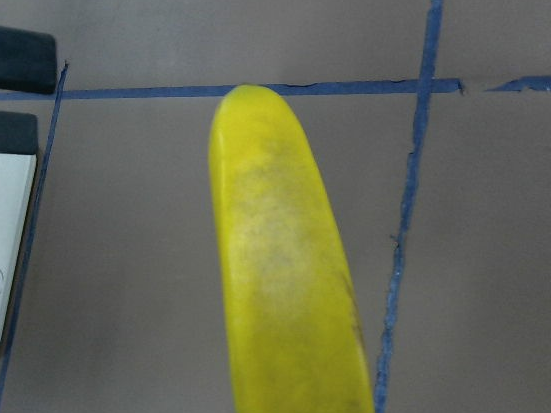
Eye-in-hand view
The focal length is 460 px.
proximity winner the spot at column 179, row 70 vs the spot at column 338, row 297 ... The spot at column 338, row 297
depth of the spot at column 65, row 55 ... 0.529 metres
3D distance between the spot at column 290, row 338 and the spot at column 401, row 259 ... 0.215 metres
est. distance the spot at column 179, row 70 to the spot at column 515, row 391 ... 0.377 metres
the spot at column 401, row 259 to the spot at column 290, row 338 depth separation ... 0.198 metres
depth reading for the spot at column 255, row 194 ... 0.143 metres
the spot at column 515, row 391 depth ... 0.280 metres
